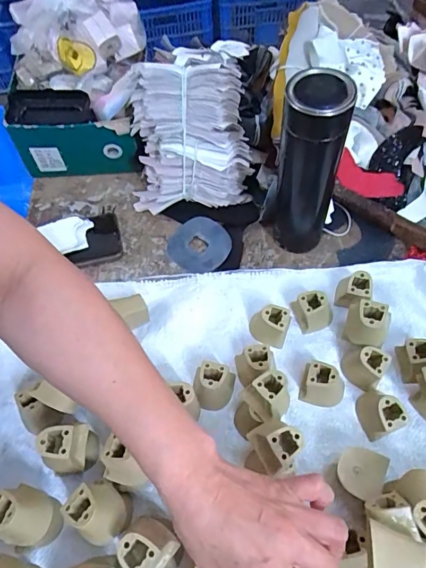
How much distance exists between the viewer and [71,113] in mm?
596

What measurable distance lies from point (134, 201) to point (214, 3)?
1.332m

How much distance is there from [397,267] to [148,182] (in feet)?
1.140

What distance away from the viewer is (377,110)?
0.558m

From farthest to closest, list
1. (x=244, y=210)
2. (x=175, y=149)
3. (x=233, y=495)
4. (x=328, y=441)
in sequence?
(x=244, y=210) → (x=175, y=149) → (x=328, y=441) → (x=233, y=495)

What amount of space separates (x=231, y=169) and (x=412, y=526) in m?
0.420

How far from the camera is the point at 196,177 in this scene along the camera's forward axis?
562 millimetres

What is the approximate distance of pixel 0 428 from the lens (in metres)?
0.453

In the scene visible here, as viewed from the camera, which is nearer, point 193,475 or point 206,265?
point 193,475

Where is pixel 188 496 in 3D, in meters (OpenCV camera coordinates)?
(-0.016, 0.139, 0.278)

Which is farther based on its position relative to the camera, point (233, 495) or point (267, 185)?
point (267, 185)

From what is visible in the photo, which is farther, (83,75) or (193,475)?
(83,75)

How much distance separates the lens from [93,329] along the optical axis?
0.284 meters

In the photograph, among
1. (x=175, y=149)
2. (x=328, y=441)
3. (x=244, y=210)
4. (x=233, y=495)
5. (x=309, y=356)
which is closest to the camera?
(x=233, y=495)

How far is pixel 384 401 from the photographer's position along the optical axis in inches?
16.59

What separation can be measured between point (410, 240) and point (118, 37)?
1.615 ft

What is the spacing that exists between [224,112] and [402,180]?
0.836ft

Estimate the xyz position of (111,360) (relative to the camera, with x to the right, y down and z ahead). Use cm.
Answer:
(-6.8, 5.1, 28.5)

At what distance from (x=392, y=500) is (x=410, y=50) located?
569mm

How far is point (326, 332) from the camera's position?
50.1cm

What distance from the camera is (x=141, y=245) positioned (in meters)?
0.576

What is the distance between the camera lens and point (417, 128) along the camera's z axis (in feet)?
1.875

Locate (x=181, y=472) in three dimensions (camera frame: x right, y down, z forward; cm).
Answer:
(-2.1, 12.5, 28.2)
